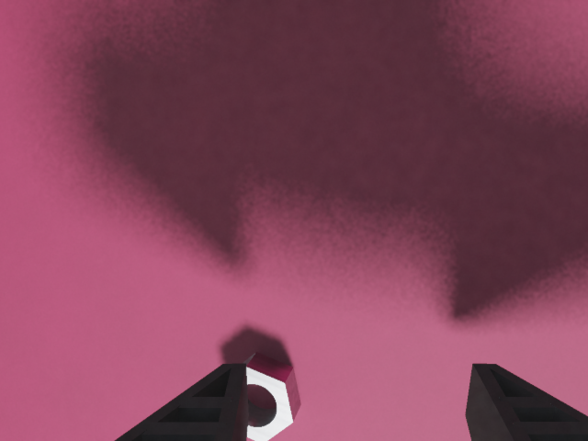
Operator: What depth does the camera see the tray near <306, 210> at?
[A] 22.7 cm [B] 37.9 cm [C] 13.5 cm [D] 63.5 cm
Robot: C
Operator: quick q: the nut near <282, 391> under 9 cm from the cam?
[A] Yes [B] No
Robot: B
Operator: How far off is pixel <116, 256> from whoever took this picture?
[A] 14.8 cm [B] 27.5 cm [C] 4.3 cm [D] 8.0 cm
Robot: A
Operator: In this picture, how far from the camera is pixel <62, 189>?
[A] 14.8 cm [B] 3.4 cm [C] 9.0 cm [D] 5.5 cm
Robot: A
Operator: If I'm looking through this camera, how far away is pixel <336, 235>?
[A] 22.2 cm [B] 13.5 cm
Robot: B
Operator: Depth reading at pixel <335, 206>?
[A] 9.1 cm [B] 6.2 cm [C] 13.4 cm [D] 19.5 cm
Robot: C
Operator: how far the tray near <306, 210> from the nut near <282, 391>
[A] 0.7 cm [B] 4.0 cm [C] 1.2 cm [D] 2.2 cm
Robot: B
